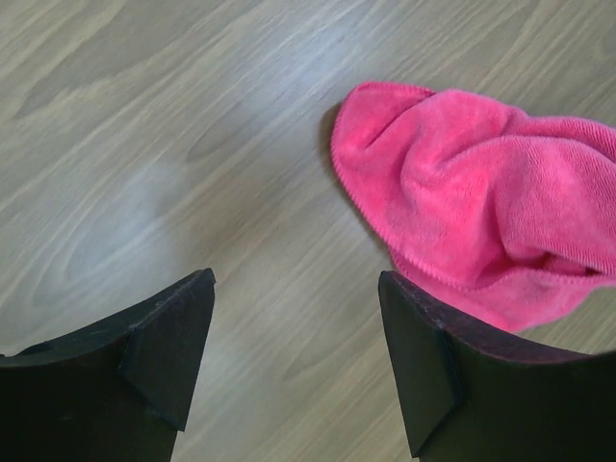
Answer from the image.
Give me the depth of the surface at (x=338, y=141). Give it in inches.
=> Depth: 9.3 inches.
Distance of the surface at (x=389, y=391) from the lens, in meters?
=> Roughly 0.282 meters from the viewpoint.
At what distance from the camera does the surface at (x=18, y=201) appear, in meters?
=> 0.201 meters or so.
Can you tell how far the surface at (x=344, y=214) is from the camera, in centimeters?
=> The depth is 25.1 centimeters.
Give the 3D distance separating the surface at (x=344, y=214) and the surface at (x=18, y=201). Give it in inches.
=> About 7.4 inches.
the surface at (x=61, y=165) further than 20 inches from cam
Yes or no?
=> No.
